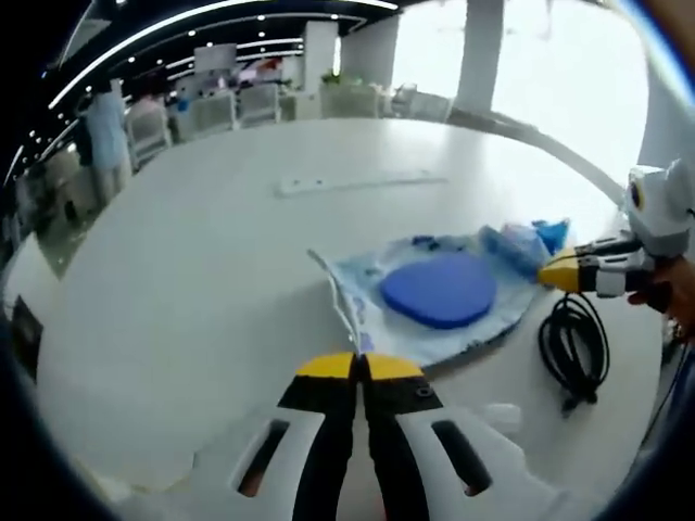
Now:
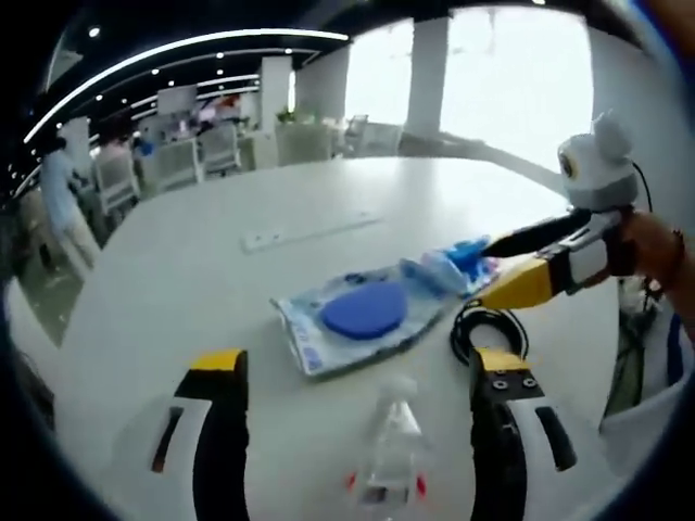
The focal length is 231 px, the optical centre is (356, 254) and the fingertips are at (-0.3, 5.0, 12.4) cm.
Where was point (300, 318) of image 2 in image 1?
[352, 289]
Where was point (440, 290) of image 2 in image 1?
[529, 272]
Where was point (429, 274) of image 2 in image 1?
[515, 250]
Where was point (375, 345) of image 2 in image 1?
[460, 337]
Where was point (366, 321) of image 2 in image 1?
[447, 303]
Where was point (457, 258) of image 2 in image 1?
[547, 239]
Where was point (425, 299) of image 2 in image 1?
[513, 280]
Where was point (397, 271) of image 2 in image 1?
[477, 243]
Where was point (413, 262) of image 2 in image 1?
[497, 233]
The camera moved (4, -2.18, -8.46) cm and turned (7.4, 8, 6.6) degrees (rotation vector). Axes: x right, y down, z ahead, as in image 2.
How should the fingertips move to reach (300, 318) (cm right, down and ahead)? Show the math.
In image 1: (352, 289)
Lens distortion: too large to triangulate
Depth ≈ 24.7 cm
Right of the camera ≈ -6.3 cm
Down from the camera ≈ 7.1 cm
Offset = (right, down, depth) - fingertips = (-6.3, 7.1, 24.7) - (-0.3, 5.0, 12.4) = (-6.0, 2.1, 12.3) cm
Between the fingers? no
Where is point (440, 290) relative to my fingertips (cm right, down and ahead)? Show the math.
In image 1: (529, 272)
Lens distortion: too large to triangulate
Depth ≈ 28.6 cm
Right of the camera ≈ 11.0 cm
Down from the camera ≈ 4.6 cm
Offset = (right, down, depth) - fingertips = (11.0, 4.6, 28.6) - (-0.3, 5.0, 12.4) = (11.3, -0.4, 16.2) cm
Between the fingers? no
